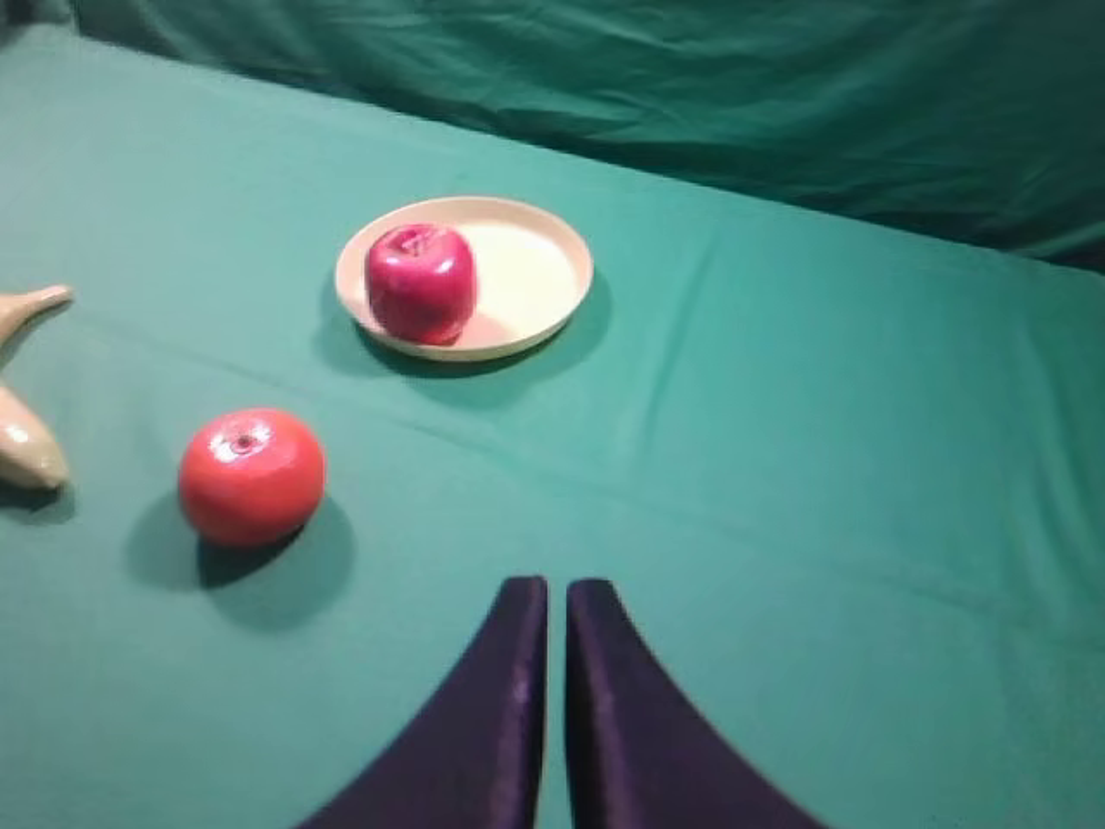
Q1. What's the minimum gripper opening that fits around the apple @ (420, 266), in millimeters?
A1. Around 69 millimeters across.

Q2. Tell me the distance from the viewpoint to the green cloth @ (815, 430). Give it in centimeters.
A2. Estimated at 54.2 centimeters.

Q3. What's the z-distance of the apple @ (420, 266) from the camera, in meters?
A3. It's 0.536 meters away.

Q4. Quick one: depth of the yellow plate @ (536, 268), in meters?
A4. About 0.648 meters from the camera.

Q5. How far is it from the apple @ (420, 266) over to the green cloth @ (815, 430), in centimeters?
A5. My estimate is 27.1 centimeters.

